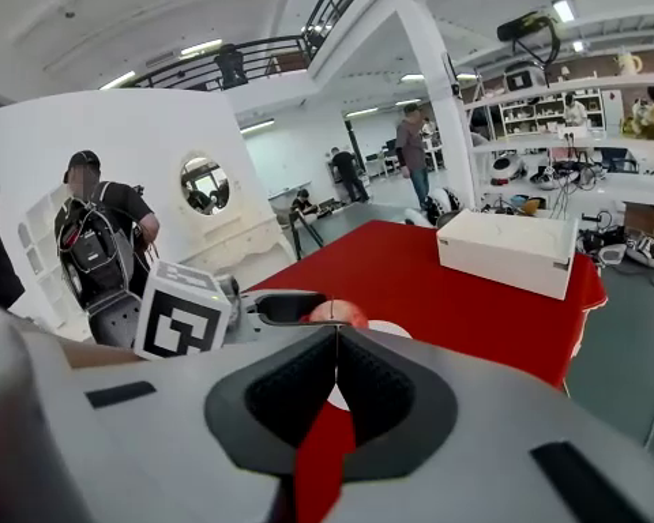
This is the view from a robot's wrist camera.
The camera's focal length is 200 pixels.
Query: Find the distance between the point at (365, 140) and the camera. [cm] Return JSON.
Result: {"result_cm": 491.5}
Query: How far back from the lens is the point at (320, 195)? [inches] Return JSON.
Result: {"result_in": 184.5}
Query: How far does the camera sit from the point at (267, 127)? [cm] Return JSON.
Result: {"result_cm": 392.0}
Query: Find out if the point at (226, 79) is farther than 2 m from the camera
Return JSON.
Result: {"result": true}
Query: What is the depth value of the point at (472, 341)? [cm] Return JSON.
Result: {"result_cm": 25.2}
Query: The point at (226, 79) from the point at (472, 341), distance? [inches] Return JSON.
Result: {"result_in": 178.2}
